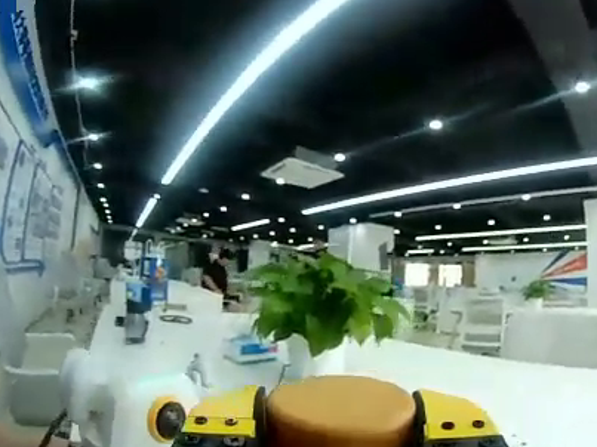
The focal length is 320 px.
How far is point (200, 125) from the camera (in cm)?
315.2
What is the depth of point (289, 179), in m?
4.571
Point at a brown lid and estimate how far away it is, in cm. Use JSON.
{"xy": [338, 429], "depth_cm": 7.3}
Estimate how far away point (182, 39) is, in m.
1.993
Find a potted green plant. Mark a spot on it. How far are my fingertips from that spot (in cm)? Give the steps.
Where the fingertips would meet: pixel (367, 368), depth ≈ 12.8 cm
Potted green plant: pixel (319, 301), depth ≈ 63.5 cm
Forward = object depth - fingertip depth = 63.5 - 12.8 = 50.7 cm
Right of the fingertips ≈ -5.6 cm
Down from the fingertips ≈ 6.9 cm
Total distance = √(forward² + right² + down²) = √(50.7² + (-5.6)² + 6.9²) = 51.5 cm
